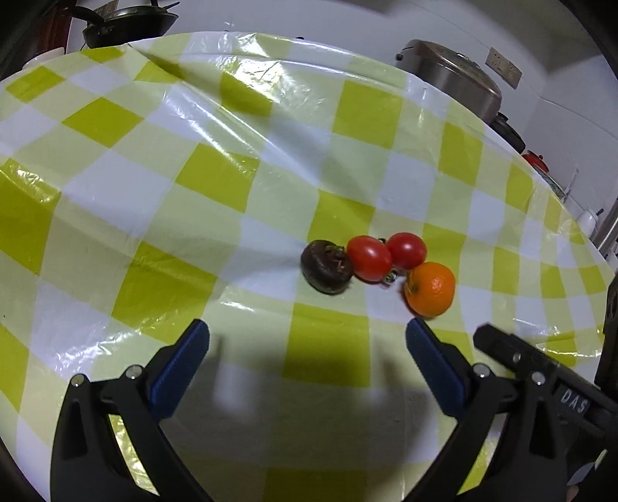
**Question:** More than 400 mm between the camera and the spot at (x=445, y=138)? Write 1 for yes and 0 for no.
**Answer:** 0

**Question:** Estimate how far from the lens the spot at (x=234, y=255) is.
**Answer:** about 151 mm

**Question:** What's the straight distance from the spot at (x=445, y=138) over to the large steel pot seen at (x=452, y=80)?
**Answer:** about 311 mm

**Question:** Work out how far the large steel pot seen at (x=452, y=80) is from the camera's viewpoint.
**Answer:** about 320 mm

